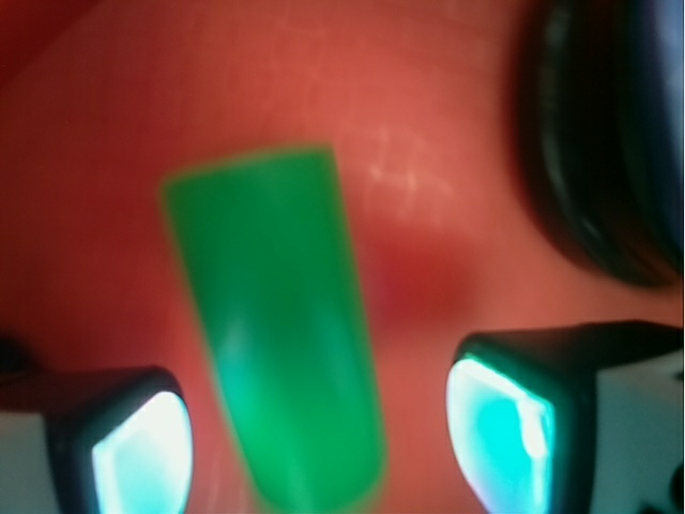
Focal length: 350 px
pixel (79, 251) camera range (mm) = 81
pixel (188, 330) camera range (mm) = 88
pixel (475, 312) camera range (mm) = 98
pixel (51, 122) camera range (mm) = 75
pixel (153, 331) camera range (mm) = 87
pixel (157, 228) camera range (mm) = 84
